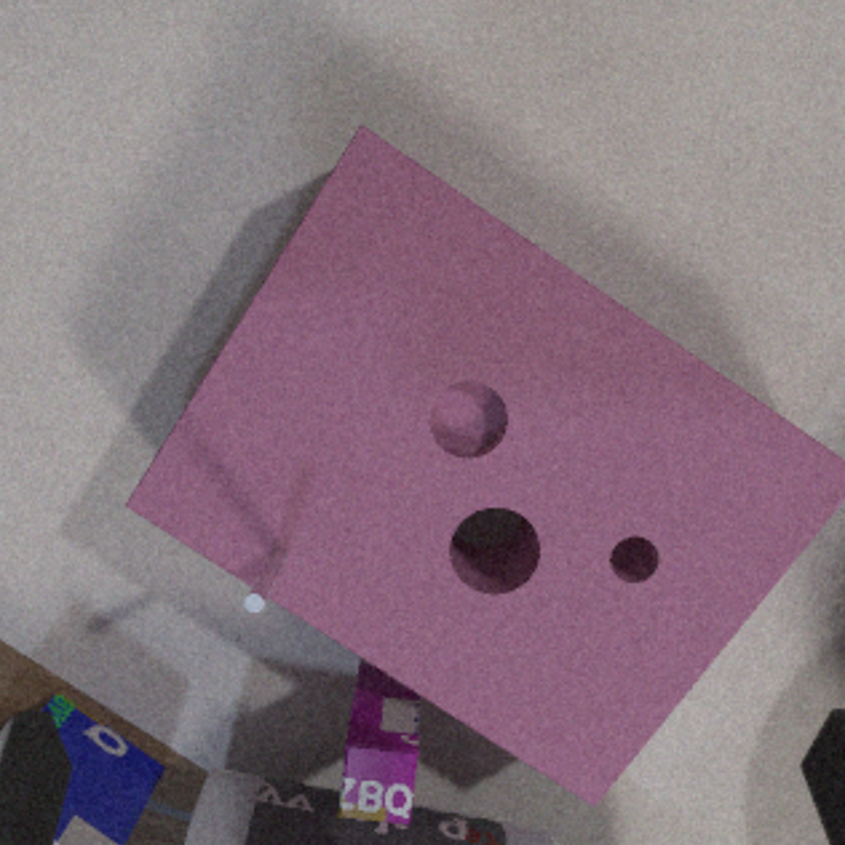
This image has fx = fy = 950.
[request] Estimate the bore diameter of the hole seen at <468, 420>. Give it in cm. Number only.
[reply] 1.9
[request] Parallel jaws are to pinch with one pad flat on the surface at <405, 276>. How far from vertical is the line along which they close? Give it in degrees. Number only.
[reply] 0
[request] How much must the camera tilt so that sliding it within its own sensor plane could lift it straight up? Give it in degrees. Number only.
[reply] 82
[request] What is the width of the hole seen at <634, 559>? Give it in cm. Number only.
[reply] 1.2
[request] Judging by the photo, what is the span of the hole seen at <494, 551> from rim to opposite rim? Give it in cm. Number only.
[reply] 2.2
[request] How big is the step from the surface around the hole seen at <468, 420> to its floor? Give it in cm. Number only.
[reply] 0.6
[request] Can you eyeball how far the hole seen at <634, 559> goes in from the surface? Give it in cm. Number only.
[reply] 1.4
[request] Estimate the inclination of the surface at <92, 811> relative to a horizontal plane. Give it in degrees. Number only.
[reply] 90
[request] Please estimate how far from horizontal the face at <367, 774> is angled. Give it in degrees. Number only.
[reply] 0
